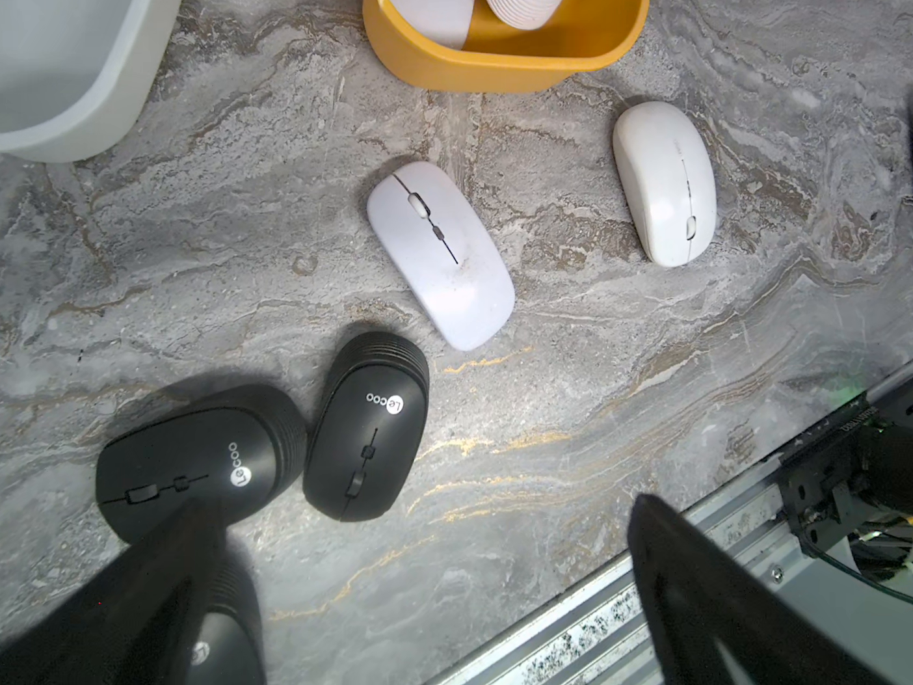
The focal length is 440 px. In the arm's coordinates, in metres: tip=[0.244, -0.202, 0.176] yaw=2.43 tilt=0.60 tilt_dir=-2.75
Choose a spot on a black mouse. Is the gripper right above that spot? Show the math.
Black mouse: at (371, 424)
Spot straight below the gripper: (349, 398)
Error right in the picture ≈ 0.011 m
Error up in the picture ≈ -0.013 m
Picture right, in the arm's axes = (cos(yaw), sin(yaw)) = (cos(2.43), sin(2.43)) = (-0.757, 0.653)
Picture up, in the arm's axes = (-sin(yaw), cos(yaw)) = (-0.653, -0.757)
Move = error right * picture right + error up * picture up = 0.011 * (-0.757, 0.653) + (-0.013) * (-0.653, -0.757) = (0.000, 0.017) m
Goal = tip + move = (0.244, -0.202) + (0.000, 0.017) = (0.244, -0.185) m
Distance to move = sqrt(0.000^2 + 0.017^2) = 0.017 m
Lined up (within 0.02 m)? 0.017 < 0.02, so yes
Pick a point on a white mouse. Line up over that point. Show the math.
White mouse: at (428, 226)
Spot straight below the gripper: (349, 398)
Error right in the picture ≈ 0.043 m
Error up in the picture ≈ 0.088 m
Picture right, in the arm's axes = (cos(yaw), sin(yaw)) = (cos(2.43), sin(2.43)) = (-0.757, 0.653)
Picture up, in the arm's axes = (-sin(yaw), cos(yaw)) = (-0.653, -0.757)
Move = error right * picture right + error up * picture up = 0.043 * (-0.757, 0.653) + 0.088 * (-0.653, -0.757) = (-0.090, -0.039) m
Goal = tip + move = (0.244, -0.202) + (-0.090, -0.039) = (0.154, -0.241) m
Distance to move = sqrt((-0.090)^2 + (-0.039)^2) = 0.098 m
Lined up before the move (within 0.02 m)? 0.098 >= 0.02, so no
